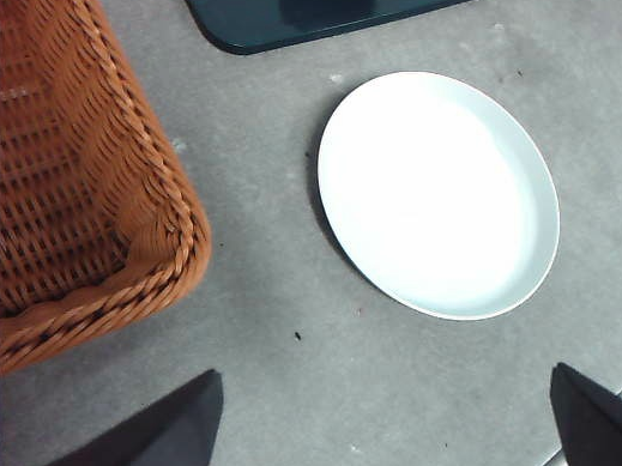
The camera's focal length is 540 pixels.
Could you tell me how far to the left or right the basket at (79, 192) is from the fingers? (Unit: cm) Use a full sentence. The side-to-side move that centers the gripper on the basket at (79, 192) is 16.9 centimeters left.
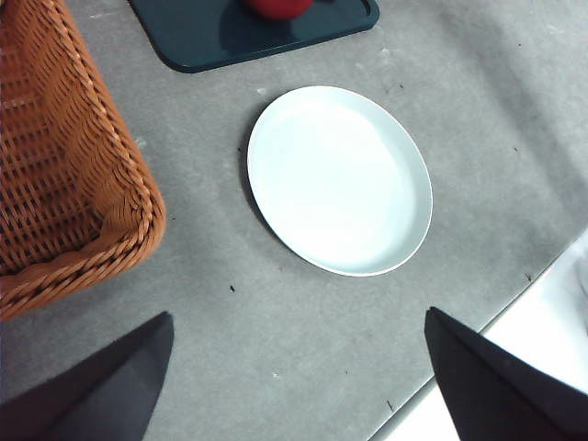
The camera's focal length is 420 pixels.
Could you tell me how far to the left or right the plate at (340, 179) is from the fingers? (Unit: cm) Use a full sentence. The side-to-side move that centers the gripper on the plate at (340, 179) is 3.6 centimeters right.
